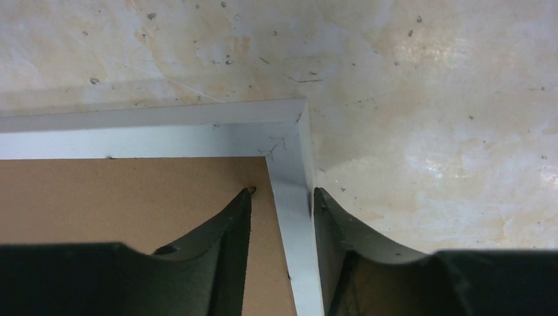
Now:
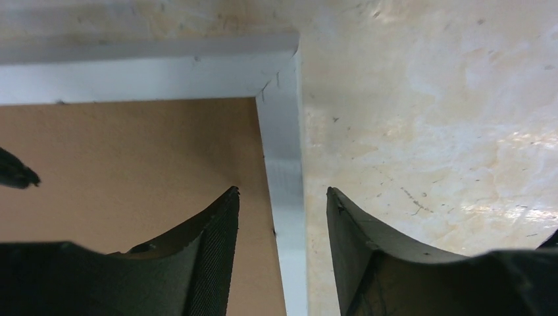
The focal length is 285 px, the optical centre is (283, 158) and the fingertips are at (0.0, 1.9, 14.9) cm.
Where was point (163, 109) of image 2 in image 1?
[189, 164]
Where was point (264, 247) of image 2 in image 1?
[281, 290]
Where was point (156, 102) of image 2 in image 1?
[184, 158]
